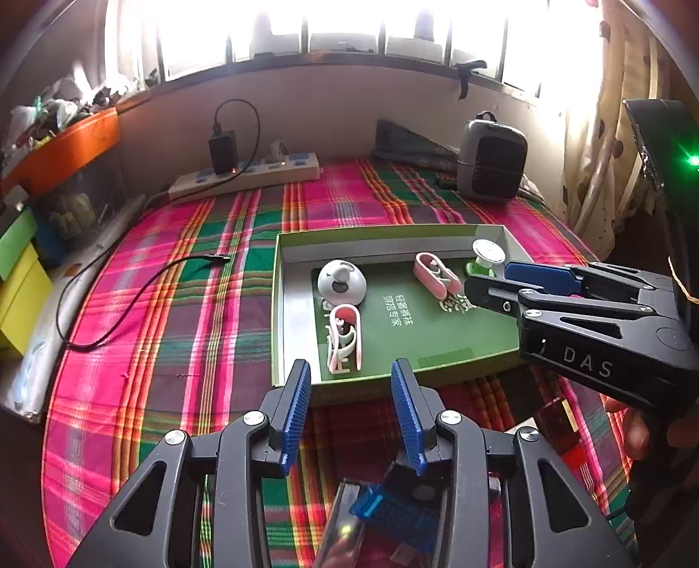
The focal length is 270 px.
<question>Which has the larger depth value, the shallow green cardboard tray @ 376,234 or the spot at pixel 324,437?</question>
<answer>the shallow green cardboard tray @ 376,234</answer>
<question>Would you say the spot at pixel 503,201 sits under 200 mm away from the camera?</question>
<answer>no</answer>
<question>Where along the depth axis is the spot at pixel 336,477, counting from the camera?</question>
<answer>roughly 134 mm</answer>
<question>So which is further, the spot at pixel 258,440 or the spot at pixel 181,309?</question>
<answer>the spot at pixel 181,309</answer>
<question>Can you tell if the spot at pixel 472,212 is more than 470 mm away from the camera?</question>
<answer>no</answer>
